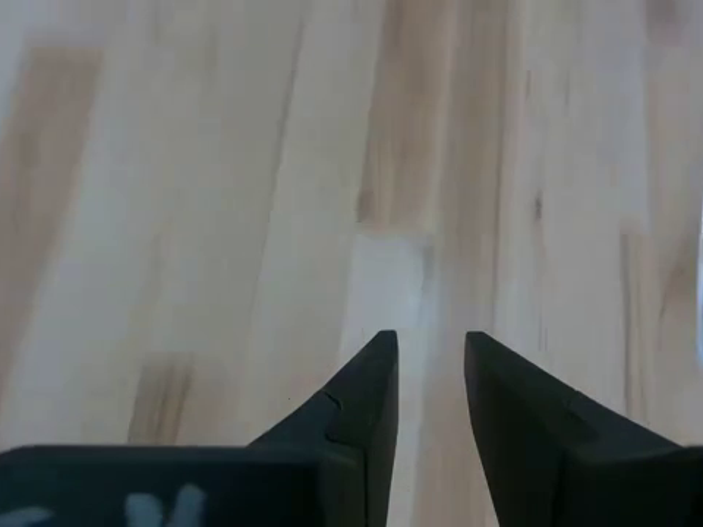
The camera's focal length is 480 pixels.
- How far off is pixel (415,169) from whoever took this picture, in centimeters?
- It's 26.0 cm away.
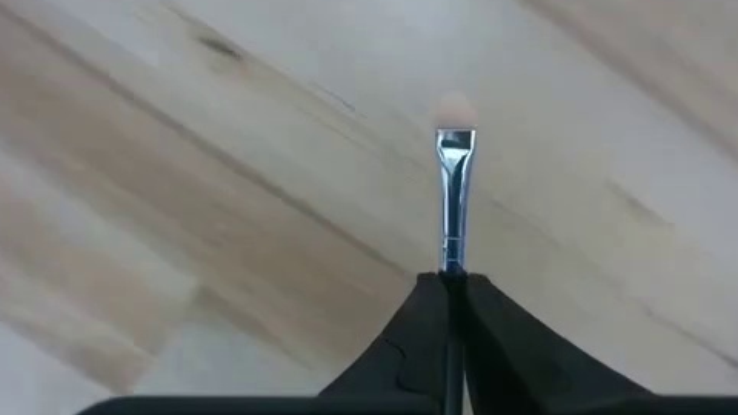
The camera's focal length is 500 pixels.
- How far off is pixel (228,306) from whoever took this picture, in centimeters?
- It's 14.5 cm away.
